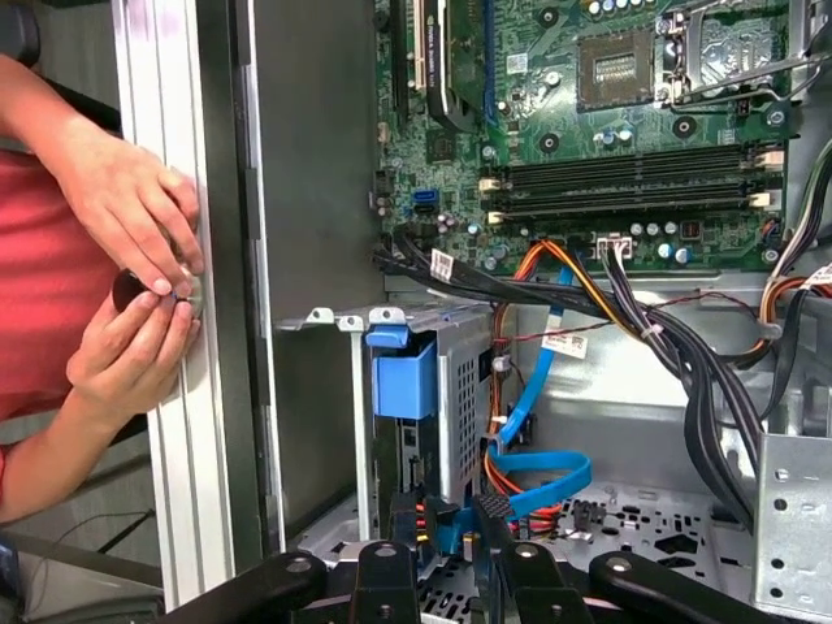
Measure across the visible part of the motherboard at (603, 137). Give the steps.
Physical size ≈ 24.3 cm
Opposite edges: (378, 137), (788, 137)
Size in pixels = 788 − 378 = 410 px
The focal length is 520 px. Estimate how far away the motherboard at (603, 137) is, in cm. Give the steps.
Depth = focal length × physical size ÷ size in pixels = 520 × 24.3 ÷ 410 = 30.8 cm
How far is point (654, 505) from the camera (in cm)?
32.8
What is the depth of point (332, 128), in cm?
30.9
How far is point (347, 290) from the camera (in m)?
0.33
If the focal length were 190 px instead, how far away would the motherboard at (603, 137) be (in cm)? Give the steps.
Depth = focal length × physical size ÷ size in pixels = 190 × 24.3 ÷ 410 = 11.3 cm
